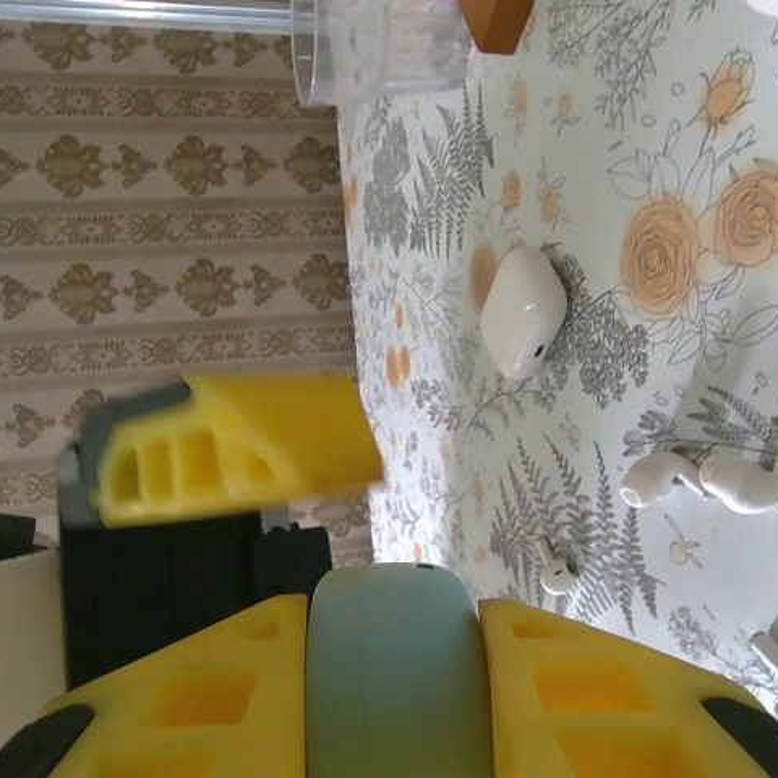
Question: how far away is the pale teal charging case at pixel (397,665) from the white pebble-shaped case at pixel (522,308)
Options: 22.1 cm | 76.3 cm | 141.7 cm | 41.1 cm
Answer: 22.1 cm

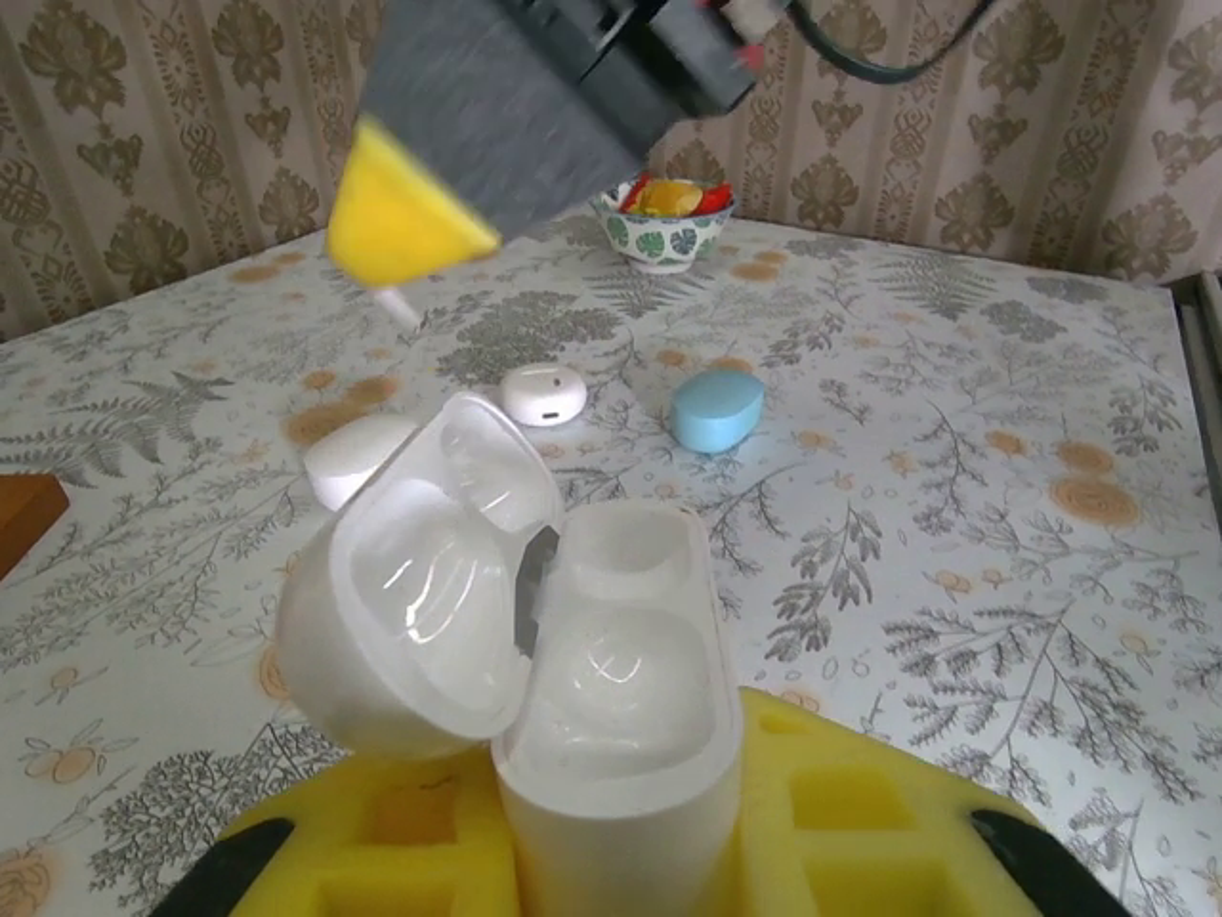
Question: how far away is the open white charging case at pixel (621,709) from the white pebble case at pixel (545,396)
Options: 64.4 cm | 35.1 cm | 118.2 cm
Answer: 35.1 cm

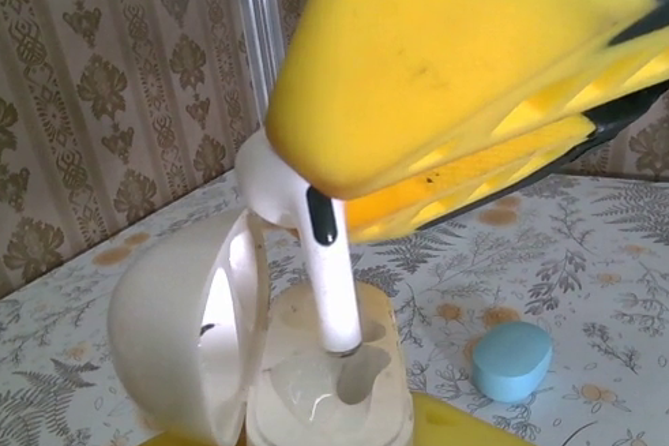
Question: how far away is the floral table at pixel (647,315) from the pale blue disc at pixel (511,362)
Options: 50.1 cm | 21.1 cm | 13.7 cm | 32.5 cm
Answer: 13.7 cm

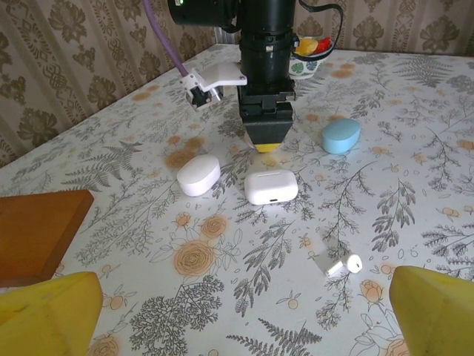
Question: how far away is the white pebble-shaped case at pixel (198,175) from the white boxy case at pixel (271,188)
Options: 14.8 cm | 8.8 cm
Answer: 8.8 cm

